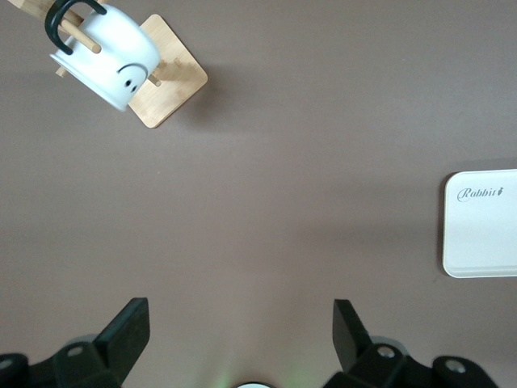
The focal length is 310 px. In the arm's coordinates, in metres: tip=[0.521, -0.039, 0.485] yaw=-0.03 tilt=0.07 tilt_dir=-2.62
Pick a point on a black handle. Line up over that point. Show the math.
Black handle: at (56, 12)
Spot straight below the gripper: (270, 197)
Offset right in the picture ≈ -0.199 m
Offset up in the picture ≈ 0.229 m
Picture right, in the arm's axes = (cos(yaw), sin(yaw)) = (cos(-0.03), sin(-0.03)) = (1.000, -0.030)
Picture up, in the arm's axes = (-sin(yaw), cos(yaw)) = (0.030, 1.000)
Move = offset right × picture right + offset up × picture up = -0.199 × (1.000, -0.030) + 0.229 × (0.030, 1.000) = (-0.192, 0.235) m
Goal = tip + move = (0.521, -0.039) + (-0.192, 0.235) = (0.329, 0.196) m
Length of the move = √((-0.192)² + 0.235²) = 0.303 m
Lined up already (within 0.02 m)? 0.303 ≥ 0.02, so no
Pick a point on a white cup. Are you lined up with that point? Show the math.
White cup: at (115, 72)
Spot straight below the gripper: (270, 197)
Offset right in the picture ≈ -0.161 m
Offset up in the picture ≈ 0.180 m
Picture right, in the arm's axes = (cos(yaw), sin(yaw)) = (cos(-0.03), sin(-0.03)) = (1.000, -0.030)
Picture up, in the arm's axes = (-sin(yaw), cos(yaw)) = (0.030, 1.000)
Move = offset right × picture right + offset up × picture up = -0.161 × (1.000, -0.030) + 0.180 × (0.030, 1.000) = (-0.156, 0.185) m
Goal = tip + move = (0.521, -0.039) + (-0.156, 0.185) = (0.365, 0.146) m
Length of the move = √((-0.156)² + 0.185²) = 0.242 m
Lined up (within 0.02 m)? 0.242 ≥ 0.02, so no
